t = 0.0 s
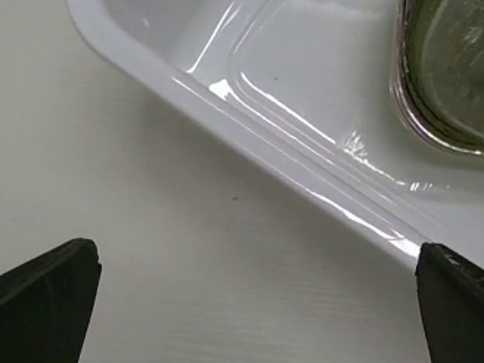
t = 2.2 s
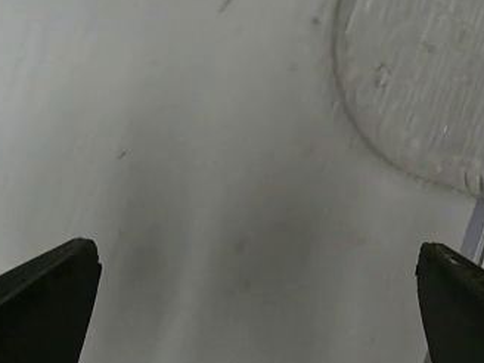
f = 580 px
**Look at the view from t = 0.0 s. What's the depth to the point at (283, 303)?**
382 mm

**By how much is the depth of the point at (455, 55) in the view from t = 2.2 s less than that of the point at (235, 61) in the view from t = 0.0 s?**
142 mm

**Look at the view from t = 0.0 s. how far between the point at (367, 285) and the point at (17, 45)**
290 mm

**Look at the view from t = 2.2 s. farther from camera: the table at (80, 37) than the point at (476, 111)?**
no

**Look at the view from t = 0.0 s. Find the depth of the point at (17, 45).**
407 mm

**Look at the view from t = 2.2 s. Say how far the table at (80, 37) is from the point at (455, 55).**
164 mm

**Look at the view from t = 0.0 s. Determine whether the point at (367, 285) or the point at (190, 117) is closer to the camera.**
the point at (190, 117)

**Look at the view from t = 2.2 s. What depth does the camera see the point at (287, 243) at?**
249 mm

